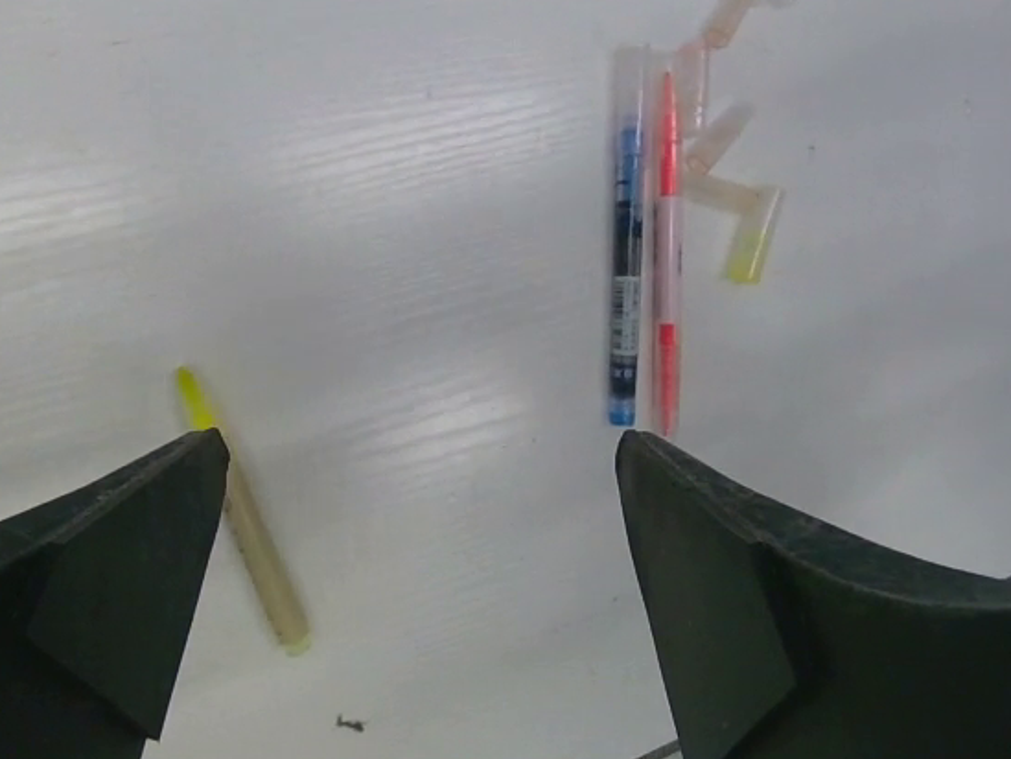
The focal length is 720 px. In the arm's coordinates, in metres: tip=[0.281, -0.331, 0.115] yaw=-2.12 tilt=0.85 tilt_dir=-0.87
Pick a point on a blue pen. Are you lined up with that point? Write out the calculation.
Blue pen: pixel (630, 59)
Spot straight below the gripper: (334, 387)
Offset right in the image ~ 0.111 m
Offset up in the image ~ 0.116 m
Image right, in the arm's axes = (cos(yaw), sin(yaw)) = (cos(-2.12), sin(-2.12)) = (-0.522, -0.853)
Image up, in the arm's axes = (-sin(yaw), cos(yaw)) = (0.853, -0.522)
Move = offset right * image right + offset up * image up = 0.111 * (-0.522, -0.853) + 0.116 * (0.853, -0.522) = (0.041, -0.155) m
New position = tip + move = (0.281, -0.331) + (0.041, -0.155) = (0.322, -0.486) m
Length of the move = sqrt(0.041**2 + (-0.155)**2) = 0.160 m
Lined up (within 0.02 m)? 0.160 >= 0.02, so no
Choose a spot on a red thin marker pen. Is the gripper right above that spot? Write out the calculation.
Red thin marker pen: pixel (667, 264)
Spot straight below the gripper: (334, 387)
Offset right in the image ~ 0.128 m
Offset up in the image ~ 0.041 m
Image right, in the arm's axes = (cos(yaw), sin(yaw)) = (cos(-2.12), sin(-2.12)) = (-0.522, -0.853)
Image up, in the arm's axes = (-sin(yaw), cos(yaw)) = (0.853, -0.522)
Move = offset right * image right + offset up * image up = 0.128 * (-0.522, -0.853) + 0.041 * (0.853, -0.522) = (-0.032, -0.131) m
New position = tip + move = (0.281, -0.331) + (-0.032, -0.131) = (0.249, -0.462) m
Length of the move = sqrt((-0.032)**2 + (-0.131)**2) = 0.135 m
Lined up (within 0.02 m)? 0.135 >= 0.02, so no
